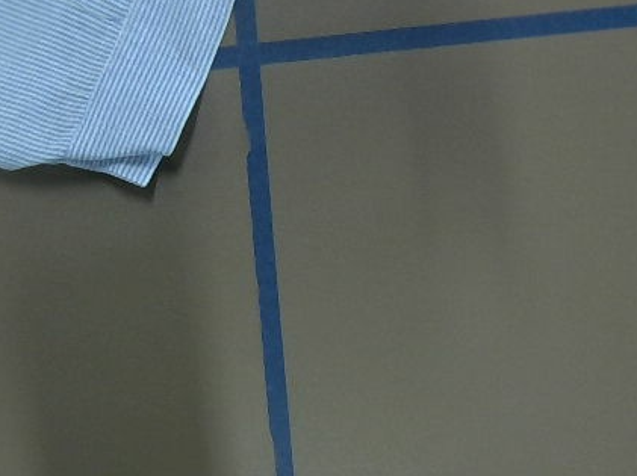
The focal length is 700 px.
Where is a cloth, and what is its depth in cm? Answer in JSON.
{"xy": [14, 58], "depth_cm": 33.0}
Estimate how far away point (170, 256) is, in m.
0.34
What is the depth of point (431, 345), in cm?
33.3
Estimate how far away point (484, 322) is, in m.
0.33
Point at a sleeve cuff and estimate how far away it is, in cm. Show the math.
Pixel: (158, 67)
Edge pixels: (111, 56), (198, 93)
Size in pixels = sqrt((198 - 111)**2 + (93 - 56)**2) = 95 px
Actual size ~ 4.4 cm
Depth = focal length * actual size / size in pixels = 700 * 4.4 / 95 = 32.4 cm
